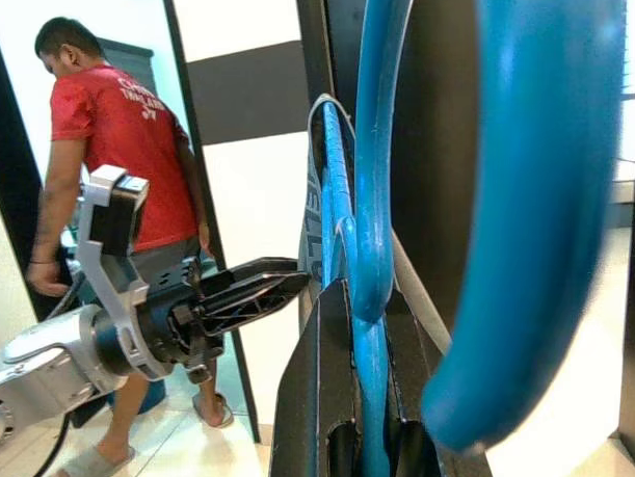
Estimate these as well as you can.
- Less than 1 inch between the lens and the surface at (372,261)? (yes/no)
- No.
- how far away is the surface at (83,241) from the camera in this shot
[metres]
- 0.244 metres.
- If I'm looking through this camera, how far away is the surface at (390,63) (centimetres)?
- 6.9 centimetres.
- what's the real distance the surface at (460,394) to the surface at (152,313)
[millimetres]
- 235 millimetres.
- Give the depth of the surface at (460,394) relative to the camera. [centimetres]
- 5.6 centimetres.
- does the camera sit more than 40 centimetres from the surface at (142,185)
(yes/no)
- No.
